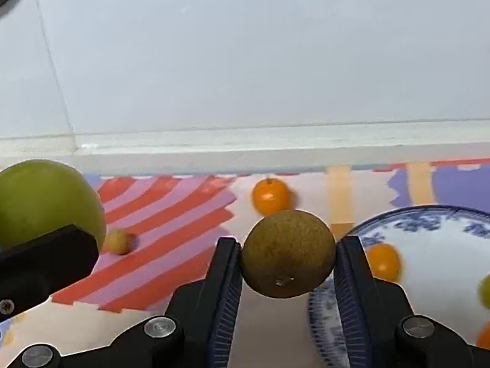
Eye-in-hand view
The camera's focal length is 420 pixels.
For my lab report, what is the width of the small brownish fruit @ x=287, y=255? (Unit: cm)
2.5 cm
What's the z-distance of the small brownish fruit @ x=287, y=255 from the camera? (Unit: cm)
10.5 cm
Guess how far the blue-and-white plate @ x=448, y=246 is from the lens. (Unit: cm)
34.4 cm
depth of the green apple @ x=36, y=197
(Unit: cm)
11.9 cm
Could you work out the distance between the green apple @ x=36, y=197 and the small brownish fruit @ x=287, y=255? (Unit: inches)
3.3 in
